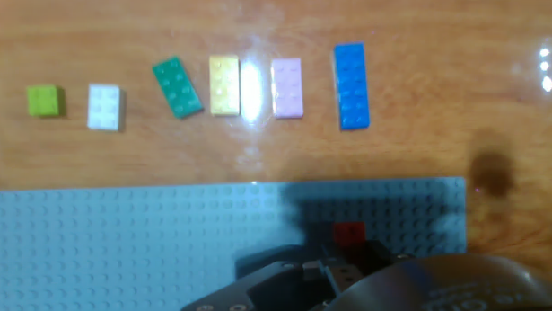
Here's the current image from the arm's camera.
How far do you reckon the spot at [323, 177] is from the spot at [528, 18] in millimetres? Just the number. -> 155
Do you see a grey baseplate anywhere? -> yes
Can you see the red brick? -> yes
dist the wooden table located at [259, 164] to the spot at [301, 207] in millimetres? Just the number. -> 35
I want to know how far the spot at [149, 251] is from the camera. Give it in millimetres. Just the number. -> 235
